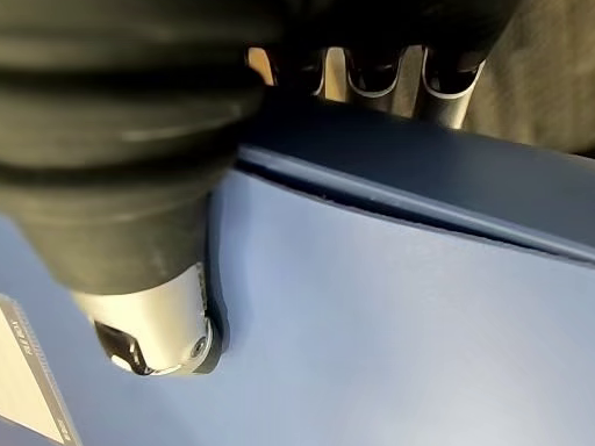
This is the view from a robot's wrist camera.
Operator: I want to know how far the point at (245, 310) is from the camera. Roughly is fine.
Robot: 0.09 m
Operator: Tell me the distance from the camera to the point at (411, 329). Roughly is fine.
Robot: 0.08 m
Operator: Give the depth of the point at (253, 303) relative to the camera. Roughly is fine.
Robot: 0.09 m
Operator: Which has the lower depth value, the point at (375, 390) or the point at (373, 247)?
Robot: the point at (373, 247)
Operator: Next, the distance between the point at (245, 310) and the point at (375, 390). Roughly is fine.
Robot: 0.04 m
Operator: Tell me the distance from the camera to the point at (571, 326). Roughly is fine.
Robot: 0.07 m
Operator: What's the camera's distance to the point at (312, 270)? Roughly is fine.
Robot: 0.08 m
